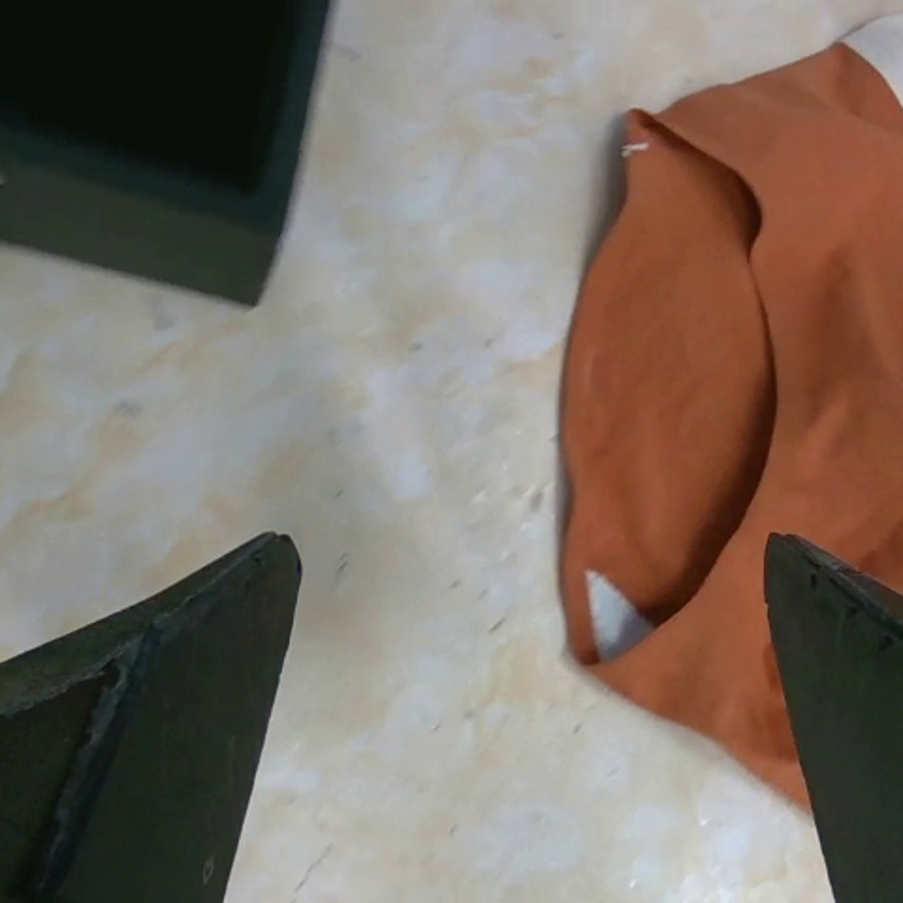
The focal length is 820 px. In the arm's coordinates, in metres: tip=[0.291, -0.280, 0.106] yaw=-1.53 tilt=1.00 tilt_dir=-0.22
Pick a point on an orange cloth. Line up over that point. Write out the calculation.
Orange cloth: pixel (832, 386)
Spot straight below the gripper: (409, 542)
Offset right in the picture ≈ 0.140 m
Offset up in the picture ≈ 0.051 m
Picture right, in the arm's axes = (cos(yaw), sin(yaw)) = (cos(-1.53), sin(-1.53)) = (0.041, -0.999)
Picture up, in the arm's axes = (-sin(yaw), cos(yaw)) = (0.999, 0.041)
Move = offset right * picture right + offset up * picture up = 0.140 * (0.041, -0.999) + 0.051 * (0.999, 0.041) = (0.057, -0.138) m
Goal = tip + move = (0.291, -0.280) + (0.057, -0.138) = (0.348, -0.418) m
Distance to move = sqrt(0.057^2 + (-0.138)^2) = 0.149 m
Lined up before the move (within 0.02 m)? 0.149 >= 0.02, so no
